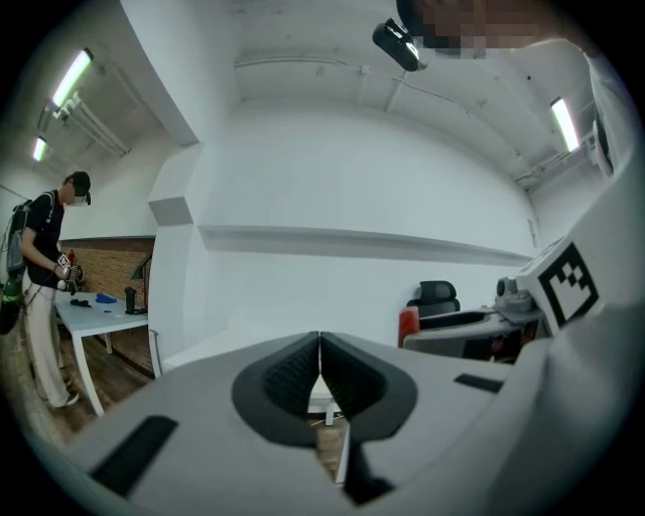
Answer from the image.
Query: how far away is the point at (x=190, y=177) from the camera in this shot
(Unit: cm) No need to be exact. Just the number.
Result: 76
Query: What is the depth value of the point at (x=302, y=232)? (Unit: cm) No need to be exact. Just the number.
Result: 106
Query: Estimate the distance from the camera to the point at (x=267, y=307). (Unit: cm) No need to be exact. Just the number.
Result: 100
Query: Quick one: depth of the point at (x=430, y=213)? (Unit: cm) No need to be exact. Just the number.
Result: 108
Query: Check whether the distance from the camera to the point at (x=384, y=317) is below 70cm. (yes/no)
Result: no
Query: Please estimate how far the point at (x=384, y=317) lies from the point at (x=272, y=209). (Unit: cm) No need to be exact. Just the number.
Result: 113
